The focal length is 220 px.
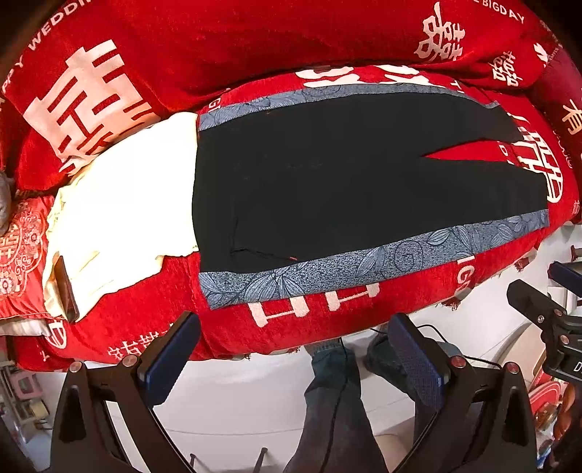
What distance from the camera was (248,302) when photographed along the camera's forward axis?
31.1 centimetres

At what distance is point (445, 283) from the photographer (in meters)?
0.31

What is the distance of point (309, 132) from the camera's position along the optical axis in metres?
0.35

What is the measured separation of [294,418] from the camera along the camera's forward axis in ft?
2.51

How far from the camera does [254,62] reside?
0.37 metres

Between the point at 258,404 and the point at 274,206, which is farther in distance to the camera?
the point at 258,404

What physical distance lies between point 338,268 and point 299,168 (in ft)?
0.54

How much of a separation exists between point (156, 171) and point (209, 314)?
314 millimetres

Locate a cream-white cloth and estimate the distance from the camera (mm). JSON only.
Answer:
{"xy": [120, 204], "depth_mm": 383}

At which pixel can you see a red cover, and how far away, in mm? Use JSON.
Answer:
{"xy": [152, 320], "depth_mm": 368}

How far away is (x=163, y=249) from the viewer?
359mm

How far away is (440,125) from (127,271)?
70.7 cm

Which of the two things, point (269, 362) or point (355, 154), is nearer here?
point (355, 154)

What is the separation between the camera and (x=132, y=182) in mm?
391

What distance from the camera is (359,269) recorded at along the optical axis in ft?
1.00

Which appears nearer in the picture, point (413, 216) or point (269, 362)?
point (413, 216)

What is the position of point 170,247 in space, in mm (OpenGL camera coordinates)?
(-218, 0, -358)

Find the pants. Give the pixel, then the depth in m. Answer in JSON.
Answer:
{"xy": [327, 182], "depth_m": 0.327}

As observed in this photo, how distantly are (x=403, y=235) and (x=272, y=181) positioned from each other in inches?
8.48

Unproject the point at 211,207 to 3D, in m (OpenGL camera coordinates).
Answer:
(-0.129, 0.062, -0.338)

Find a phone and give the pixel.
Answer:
(67, 287)

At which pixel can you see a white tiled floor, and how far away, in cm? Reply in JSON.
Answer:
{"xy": [236, 400], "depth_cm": 79.2}
